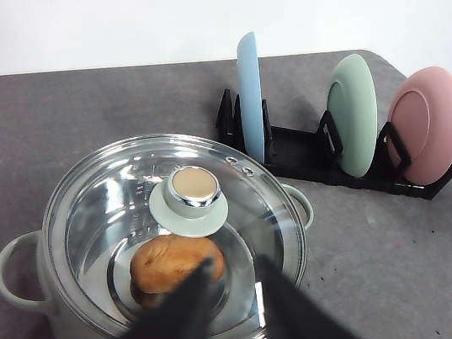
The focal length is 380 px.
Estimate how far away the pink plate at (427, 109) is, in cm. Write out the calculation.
True size ≈ 17.6 cm
Edges: (415, 73), (443, 174)
Apparent size = √((443 - 415)² + (174 - 73)²) = 105 px
Depth = focal length × true size / apparent size = 380 × 17.6 / 105 = 63.7 cm
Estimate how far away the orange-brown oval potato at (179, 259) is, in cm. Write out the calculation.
True size ≈ 9.0 cm
Edges: (131, 271), (219, 251)
Apparent size = √((219 - 131)² + (271 - 251)²) = 90 px
Depth = focal length × true size / apparent size = 380 × 9.0 / 90 = 38.0 cm
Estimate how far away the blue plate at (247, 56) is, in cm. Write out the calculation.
True size ≈ 2.9 cm
Edges: (240, 98), (261, 97)
Apparent size = √((261 - 240)² + (98 - 97)²) = 21 px
Depth = focal length × true size / apparent size = 380 × 2.9 / 21 = 52.5 cm
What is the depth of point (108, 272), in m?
0.418
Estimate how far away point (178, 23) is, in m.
0.759
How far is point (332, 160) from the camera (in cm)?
64.7
